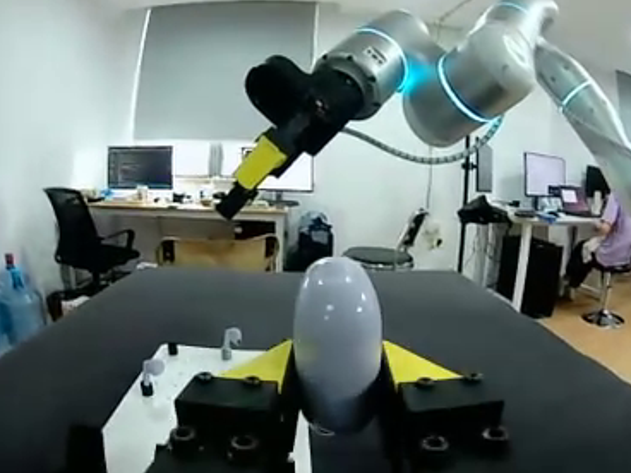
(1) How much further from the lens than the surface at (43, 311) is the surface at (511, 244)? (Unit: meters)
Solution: About 0.950 meters
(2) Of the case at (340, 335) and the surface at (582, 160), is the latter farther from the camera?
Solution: Yes
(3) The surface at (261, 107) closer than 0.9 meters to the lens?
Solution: Yes
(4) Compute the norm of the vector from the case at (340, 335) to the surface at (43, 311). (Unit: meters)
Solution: About 1.963 meters
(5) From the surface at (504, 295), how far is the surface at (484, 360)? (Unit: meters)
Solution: About 2.461 meters
